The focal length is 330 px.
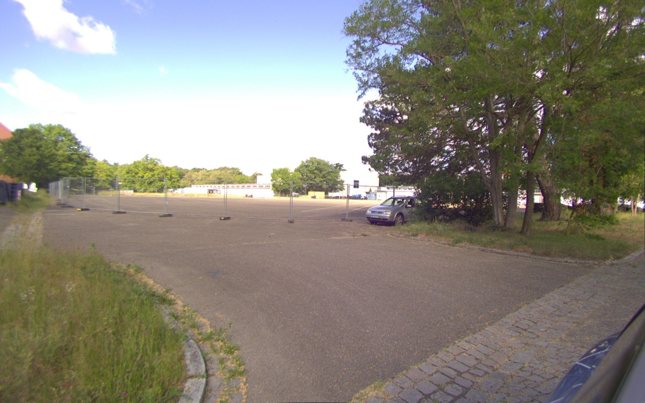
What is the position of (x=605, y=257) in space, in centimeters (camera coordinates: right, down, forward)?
(745, 149, 864)

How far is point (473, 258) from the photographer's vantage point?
8249 mm

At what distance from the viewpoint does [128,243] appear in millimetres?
9115

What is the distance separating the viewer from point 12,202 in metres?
21.6

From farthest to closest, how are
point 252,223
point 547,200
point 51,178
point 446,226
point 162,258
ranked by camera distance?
point 51,178, point 547,200, point 252,223, point 446,226, point 162,258

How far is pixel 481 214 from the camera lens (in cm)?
1338

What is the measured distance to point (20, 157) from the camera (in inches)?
2242

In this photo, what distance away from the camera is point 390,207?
16.3m

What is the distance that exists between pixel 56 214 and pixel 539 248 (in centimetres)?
2168

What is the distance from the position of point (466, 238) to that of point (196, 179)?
43.2ft

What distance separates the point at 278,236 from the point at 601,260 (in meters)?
9.01

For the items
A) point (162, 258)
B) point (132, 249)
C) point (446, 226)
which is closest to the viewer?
point (162, 258)

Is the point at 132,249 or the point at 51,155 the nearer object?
the point at 132,249

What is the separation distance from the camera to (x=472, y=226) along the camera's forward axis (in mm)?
12624

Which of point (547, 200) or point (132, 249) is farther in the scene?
point (547, 200)

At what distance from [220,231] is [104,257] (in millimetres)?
5068

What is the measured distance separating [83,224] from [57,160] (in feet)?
262

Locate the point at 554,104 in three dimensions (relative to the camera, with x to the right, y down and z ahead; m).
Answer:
(5.18, -1.98, 7.33)

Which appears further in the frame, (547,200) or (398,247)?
(547,200)

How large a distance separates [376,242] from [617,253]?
6.52 metres

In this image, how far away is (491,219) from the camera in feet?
40.3

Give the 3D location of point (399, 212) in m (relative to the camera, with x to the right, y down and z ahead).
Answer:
(3.92, 0.70, 16.12)

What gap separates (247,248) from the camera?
28.9 ft
